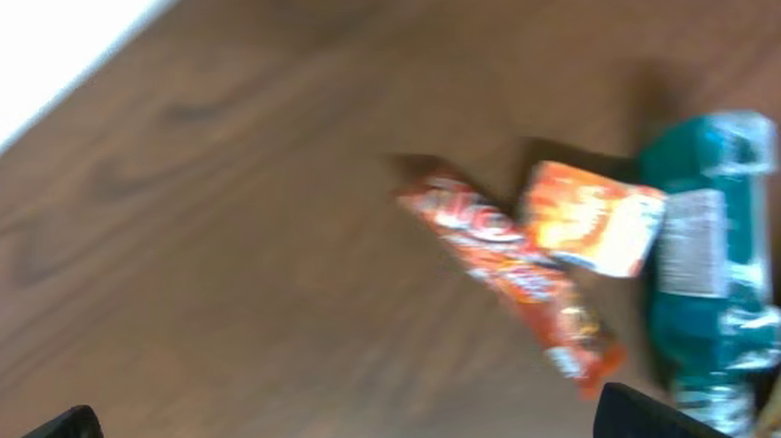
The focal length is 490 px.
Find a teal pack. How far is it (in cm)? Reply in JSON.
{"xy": [708, 249], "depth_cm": 25.7}
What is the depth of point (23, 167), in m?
0.380
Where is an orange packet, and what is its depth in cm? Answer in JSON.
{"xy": [592, 218], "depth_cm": 29.2}
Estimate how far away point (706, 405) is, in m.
0.266
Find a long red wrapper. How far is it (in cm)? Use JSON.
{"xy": [505, 270], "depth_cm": 30.5}
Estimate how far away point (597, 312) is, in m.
0.315
